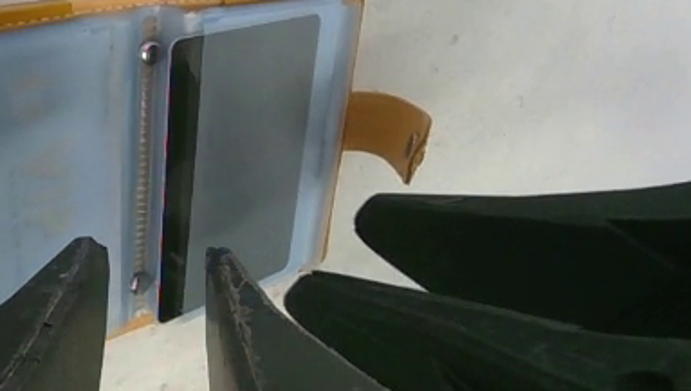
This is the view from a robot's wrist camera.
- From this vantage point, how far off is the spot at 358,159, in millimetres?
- 286mm.
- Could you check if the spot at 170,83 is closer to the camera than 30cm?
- Yes.
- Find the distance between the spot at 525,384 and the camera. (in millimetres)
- 158mm.
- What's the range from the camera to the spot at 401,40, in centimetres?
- 27.6cm.
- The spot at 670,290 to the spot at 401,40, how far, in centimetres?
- 12.4cm.
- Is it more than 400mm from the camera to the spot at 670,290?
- No.
